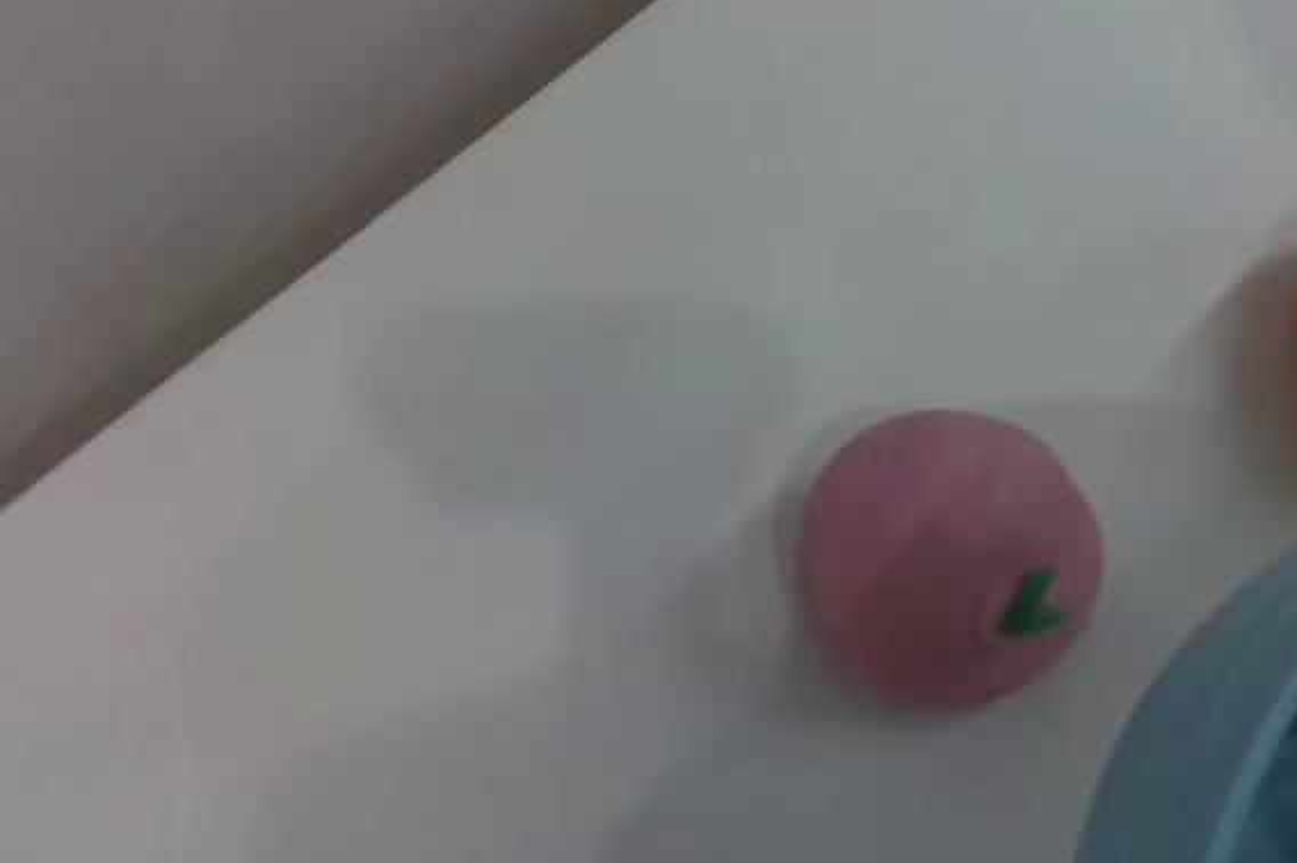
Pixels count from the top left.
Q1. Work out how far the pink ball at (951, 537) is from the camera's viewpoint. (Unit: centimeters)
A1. 27.8 cm

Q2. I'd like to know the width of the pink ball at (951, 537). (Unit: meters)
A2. 0.062 m

